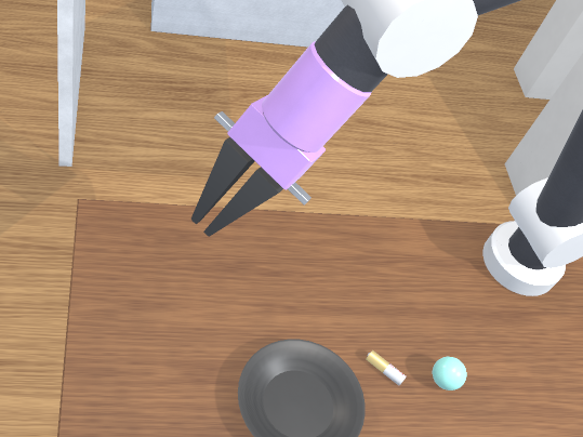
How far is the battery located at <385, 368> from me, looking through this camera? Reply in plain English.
Close to 91.2 cm.
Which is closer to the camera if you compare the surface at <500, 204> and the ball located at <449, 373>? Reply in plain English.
The ball located at <449, 373> is closer to the camera.
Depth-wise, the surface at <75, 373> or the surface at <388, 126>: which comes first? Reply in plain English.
It's the surface at <75, 373>.
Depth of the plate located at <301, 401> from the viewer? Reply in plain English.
Roughly 86.9 cm from the viewpoint.
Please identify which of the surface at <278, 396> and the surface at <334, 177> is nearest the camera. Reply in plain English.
Closer: the surface at <278, 396>
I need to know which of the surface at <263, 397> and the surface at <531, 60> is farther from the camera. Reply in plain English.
The surface at <531, 60> is further.
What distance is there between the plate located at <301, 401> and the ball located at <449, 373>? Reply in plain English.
18.0 cm
